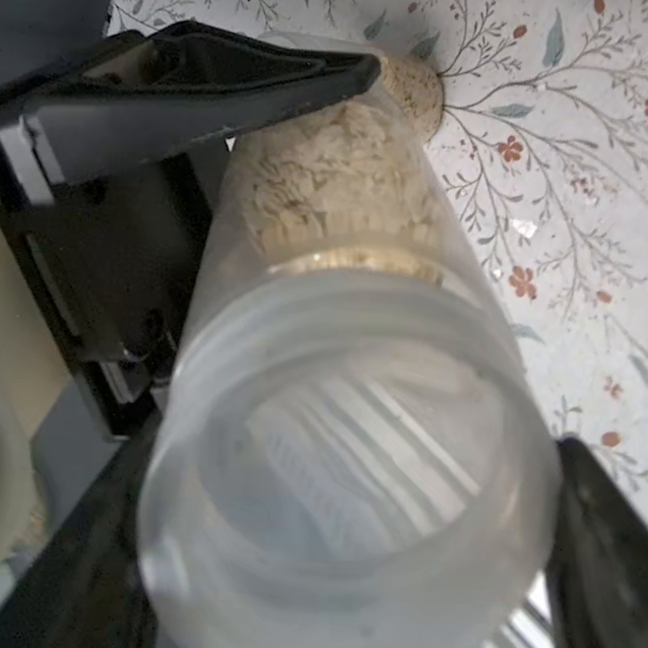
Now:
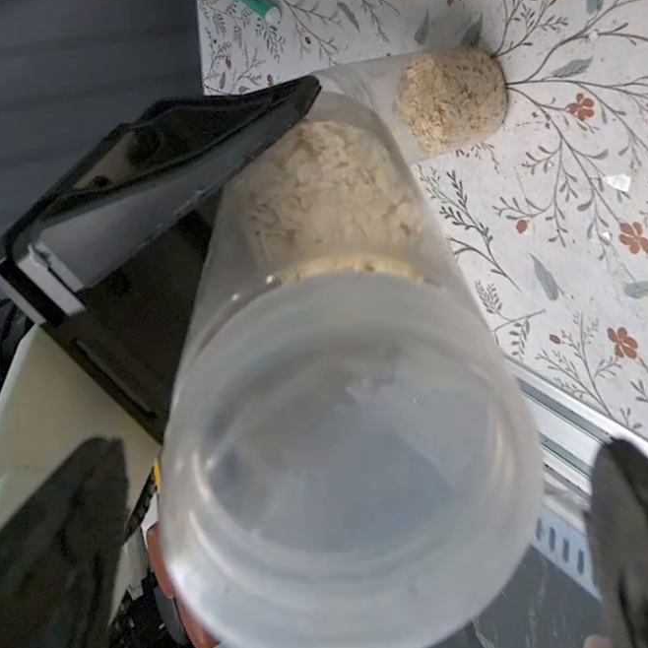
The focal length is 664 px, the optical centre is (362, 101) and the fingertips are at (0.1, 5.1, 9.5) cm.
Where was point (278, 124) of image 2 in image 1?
[330, 91]
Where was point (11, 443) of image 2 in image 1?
out of view
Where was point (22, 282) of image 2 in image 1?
out of view
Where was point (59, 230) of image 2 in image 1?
[57, 113]
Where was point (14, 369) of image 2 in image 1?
out of view
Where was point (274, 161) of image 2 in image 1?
[304, 126]
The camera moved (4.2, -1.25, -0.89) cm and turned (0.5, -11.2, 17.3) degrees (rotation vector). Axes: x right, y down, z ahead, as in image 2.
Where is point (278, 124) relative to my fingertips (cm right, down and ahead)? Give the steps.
Match in image 1: (330, 91)
Lens distortion: small
With the camera's turn undone = (330, 91) rotated by (-0.5, 11.2, -17.3) degrees = (458, 87)
Parallax in x = 458 - 278 = 180 px
Pixels from centre = 458 - 362 = 96 px
Depth = (focal length * move right - pixels from centre * move ahead) / parallax = (664 * 4.2 - 96 * (-0.89)) / 180 = (2788.8 - (-85.44)) / 180 = 2874.24 / 180 = 16.0 cm
Right of the camera = (x - centre x) * depth / focal length = (278 - 362) * 16.0 / 664 = -2.0 cm
Down from the camera = (y - centre y) * depth / focal length = (124 - 101) * 16.0 / 664 = 0.6 cm
Offset = (right, down, depth) - fingertips = (-2.0, 0.6, 16.0) - (0.1, 5.1, 9.5) = (-2.1, -4.5, 6.5) cm
Is that point where the fingertips would close? no
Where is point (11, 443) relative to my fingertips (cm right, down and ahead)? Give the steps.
Match in image 1: out of view, so can't triangulate
Depth by eye: about 16.3 cm
Right of the camera: about -8.6 cm
Down from the camera: about 7.9 cm
Offset = (right, down, depth) - fingertips = (-8.6, 7.9, 16.3) - (0.1, 5.1, 9.5) = (-8.7, 2.8, 6.8) cm
Is that point where the fingertips would close? no
